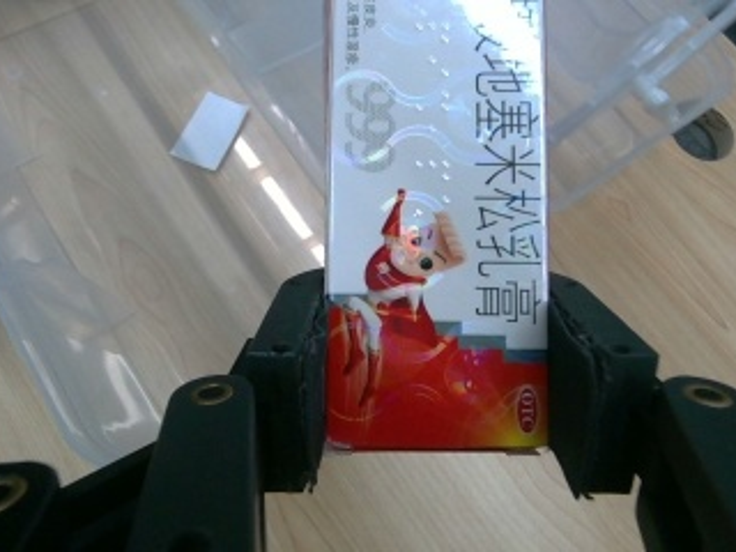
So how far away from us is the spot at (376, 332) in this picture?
roughly 9.1 centimeters
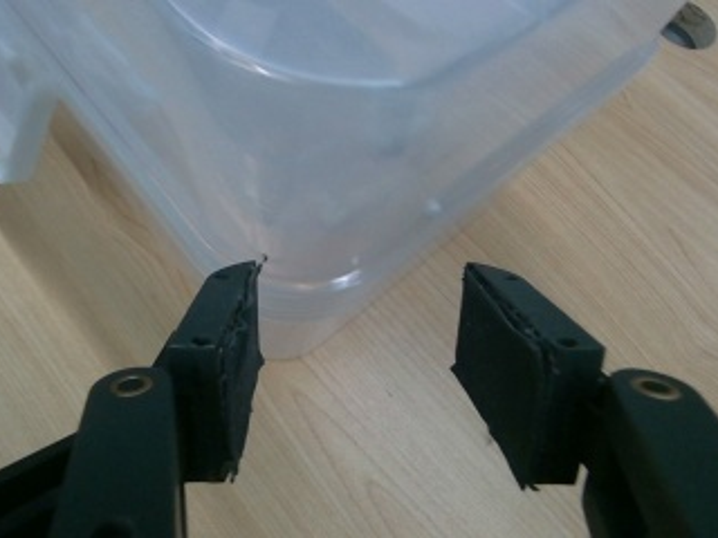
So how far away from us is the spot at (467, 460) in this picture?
roughly 22.5 centimeters
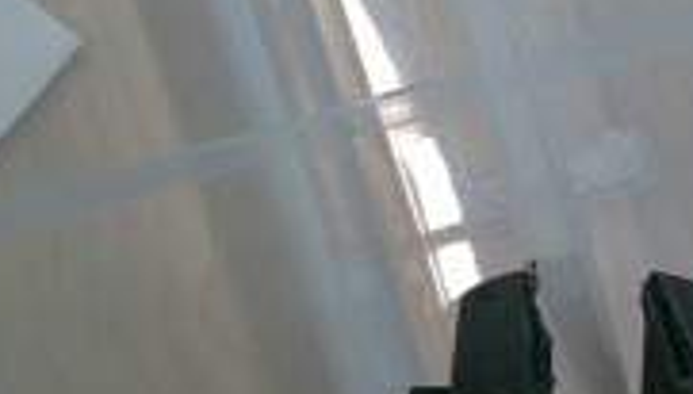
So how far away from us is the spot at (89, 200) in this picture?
roughly 25.0 centimeters
